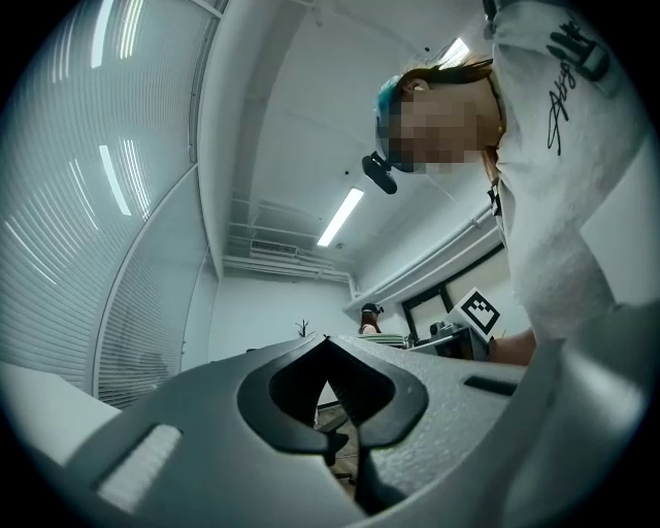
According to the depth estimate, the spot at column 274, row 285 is 3.27 meters from the camera.
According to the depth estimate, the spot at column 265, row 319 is 2.73 meters from the camera.
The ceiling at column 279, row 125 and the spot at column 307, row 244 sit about 2.43 meters from each other.
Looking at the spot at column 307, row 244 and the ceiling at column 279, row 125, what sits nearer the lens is the ceiling at column 279, row 125.
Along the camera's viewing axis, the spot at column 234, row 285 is 2.83 meters out.
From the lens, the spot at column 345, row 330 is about 3.35 meters away.
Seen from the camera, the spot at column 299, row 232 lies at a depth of 3.28 meters.
